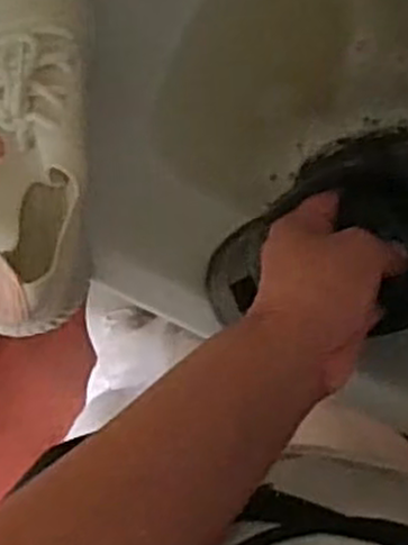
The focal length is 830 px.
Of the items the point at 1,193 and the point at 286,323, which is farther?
the point at 1,193

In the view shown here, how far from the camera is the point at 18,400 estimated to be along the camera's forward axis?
4.669 feet

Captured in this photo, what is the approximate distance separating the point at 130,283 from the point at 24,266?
83 mm

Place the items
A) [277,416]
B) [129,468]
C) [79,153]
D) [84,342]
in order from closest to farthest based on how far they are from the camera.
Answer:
[129,468] → [277,416] → [79,153] → [84,342]

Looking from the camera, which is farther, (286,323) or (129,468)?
(286,323)

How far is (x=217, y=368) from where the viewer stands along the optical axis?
36.1 cm

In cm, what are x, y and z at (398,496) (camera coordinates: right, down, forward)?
(10.9, 12.4, 46.5)

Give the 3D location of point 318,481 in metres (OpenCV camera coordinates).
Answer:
(0.061, 0.109, 0.440)

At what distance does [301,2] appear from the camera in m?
0.639

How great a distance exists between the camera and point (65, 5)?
0.514m

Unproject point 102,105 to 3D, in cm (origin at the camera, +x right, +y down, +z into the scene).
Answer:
(-7.8, -13.0, 64.5)

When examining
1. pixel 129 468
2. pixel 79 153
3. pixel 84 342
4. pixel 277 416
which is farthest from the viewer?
pixel 84 342

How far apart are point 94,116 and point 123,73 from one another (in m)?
0.040

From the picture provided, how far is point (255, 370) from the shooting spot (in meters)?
0.372

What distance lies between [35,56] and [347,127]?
26.5 cm

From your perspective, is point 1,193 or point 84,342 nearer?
point 1,193

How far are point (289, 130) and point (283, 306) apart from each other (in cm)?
29.3

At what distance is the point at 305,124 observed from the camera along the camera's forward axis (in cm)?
64.5

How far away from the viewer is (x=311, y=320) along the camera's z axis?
39.3 centimetres

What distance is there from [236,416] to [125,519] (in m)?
0.067

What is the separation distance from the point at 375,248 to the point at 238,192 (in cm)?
23.5

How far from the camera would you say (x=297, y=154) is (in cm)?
64.8

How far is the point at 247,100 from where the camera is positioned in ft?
2.137
